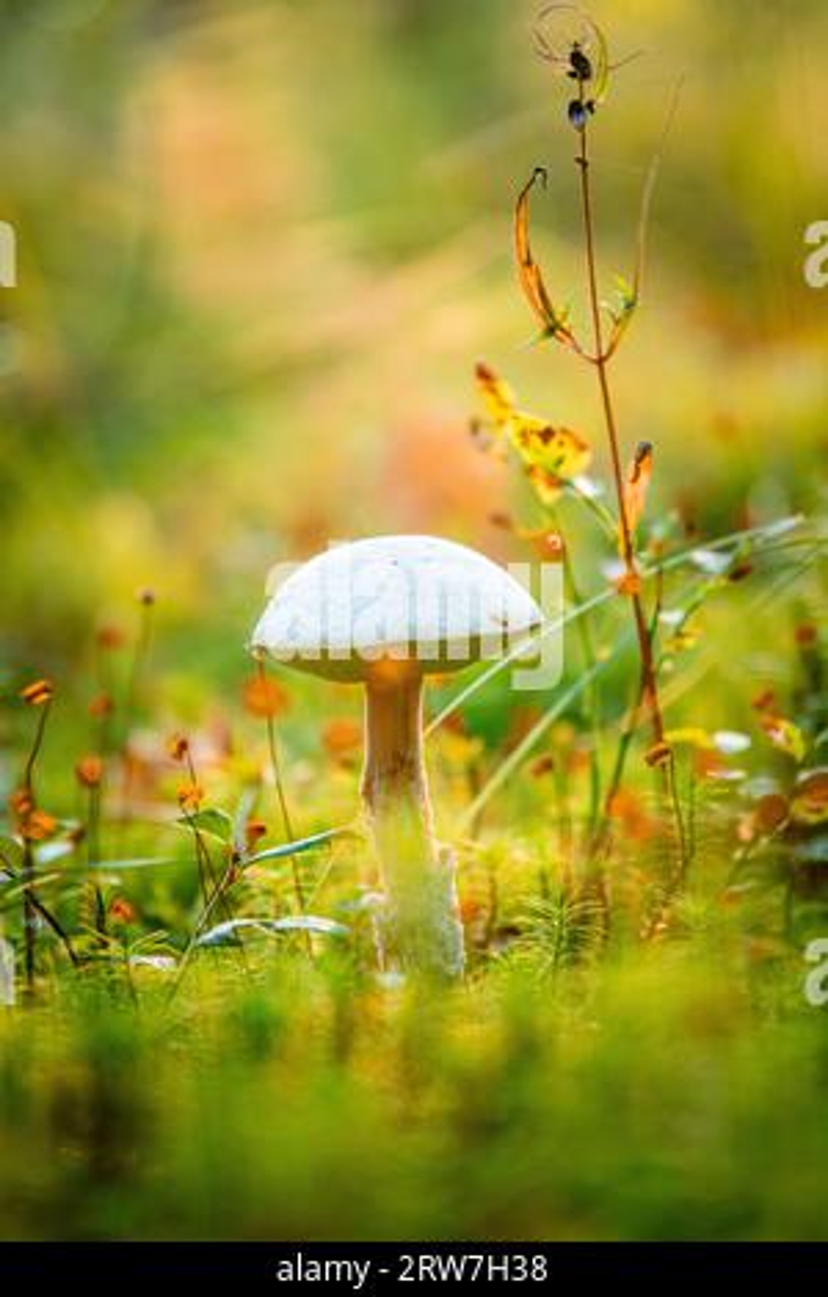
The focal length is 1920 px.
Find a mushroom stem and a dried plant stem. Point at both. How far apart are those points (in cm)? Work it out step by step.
Mushroom stem: at (407, 826), depth ≈ 43.1 cm
Dried plant stem: at (625, 528), depth ≈ 43.9 cm
Gap across the image ≈ 8.4 cm
Depth gap = 43.9 − 43.1 = 0.8 cm
Distance = √(gap across the image² + depth gap²) = √(8.4² + 0.8²) = 8.4 cm
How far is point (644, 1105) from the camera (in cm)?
32.8
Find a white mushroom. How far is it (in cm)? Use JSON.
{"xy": [390, 658], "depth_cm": 40.8}
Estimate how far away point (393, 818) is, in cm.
43.3
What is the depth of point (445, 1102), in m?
0.333
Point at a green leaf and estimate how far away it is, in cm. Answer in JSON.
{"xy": [269, 928], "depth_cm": 41.2}
